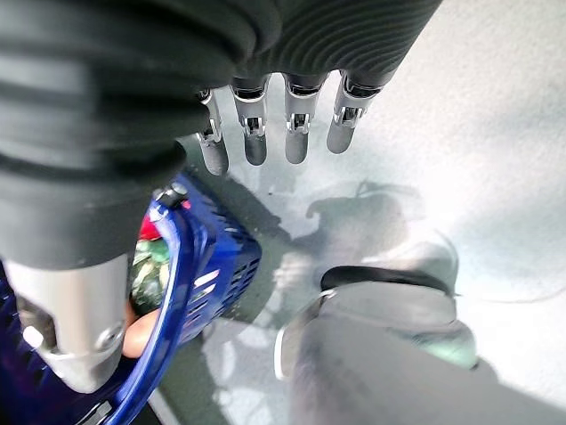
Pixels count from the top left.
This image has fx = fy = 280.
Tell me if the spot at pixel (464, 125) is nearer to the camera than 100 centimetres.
Yep

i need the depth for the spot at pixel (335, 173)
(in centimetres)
It's 60.7 centimetres away.

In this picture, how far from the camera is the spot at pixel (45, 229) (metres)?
The spot at pixel (45, 229) sits about 0.047 metres away.

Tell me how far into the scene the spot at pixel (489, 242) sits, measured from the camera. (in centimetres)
It's about 53.5 centimetres away.

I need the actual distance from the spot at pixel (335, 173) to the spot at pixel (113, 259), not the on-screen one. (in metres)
I'd say 0.573 metres.

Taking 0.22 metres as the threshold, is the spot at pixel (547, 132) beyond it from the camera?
Yep

